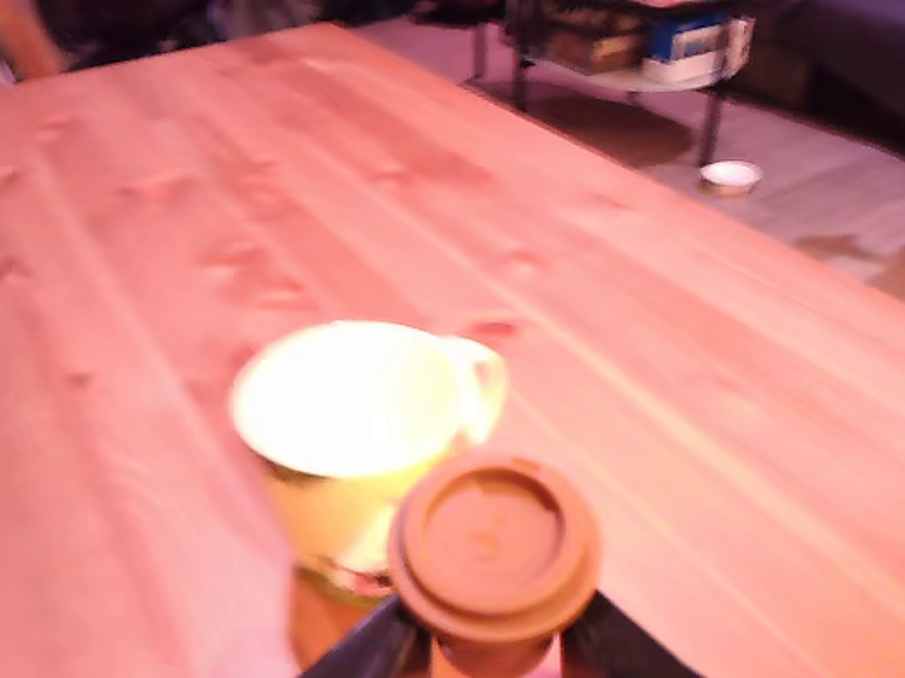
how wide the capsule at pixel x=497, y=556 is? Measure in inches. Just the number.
1.0
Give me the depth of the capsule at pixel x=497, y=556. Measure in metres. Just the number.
0.098
